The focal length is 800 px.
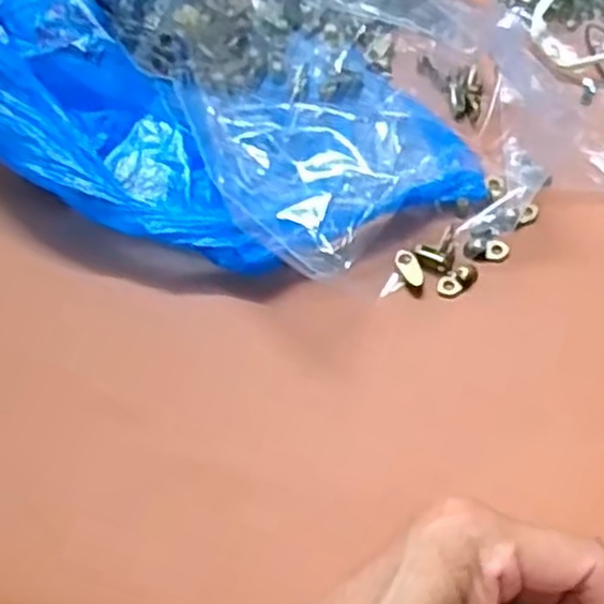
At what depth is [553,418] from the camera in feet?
0.946

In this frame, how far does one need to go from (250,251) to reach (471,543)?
0.512 ft

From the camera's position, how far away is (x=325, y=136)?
14.37 inches

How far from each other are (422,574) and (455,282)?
0.150 meters

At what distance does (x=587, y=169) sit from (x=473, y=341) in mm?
100

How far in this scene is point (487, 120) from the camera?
360 millimetres

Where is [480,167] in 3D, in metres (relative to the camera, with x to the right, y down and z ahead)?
(0.080, -0.059, 0.348)

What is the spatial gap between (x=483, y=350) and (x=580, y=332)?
4.1cm

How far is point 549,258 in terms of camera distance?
1.066ft

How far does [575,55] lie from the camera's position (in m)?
0.377

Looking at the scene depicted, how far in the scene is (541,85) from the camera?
37.0cm

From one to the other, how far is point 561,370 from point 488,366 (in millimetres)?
29

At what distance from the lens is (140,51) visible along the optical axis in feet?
1.287

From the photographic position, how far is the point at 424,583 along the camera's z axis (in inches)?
7.80

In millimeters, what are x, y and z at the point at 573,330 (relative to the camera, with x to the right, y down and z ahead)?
(110, 11, 307)

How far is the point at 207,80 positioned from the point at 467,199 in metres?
0.134

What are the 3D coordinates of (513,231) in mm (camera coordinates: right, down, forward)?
(91, -30, 332)

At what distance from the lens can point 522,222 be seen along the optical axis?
0.333 meters
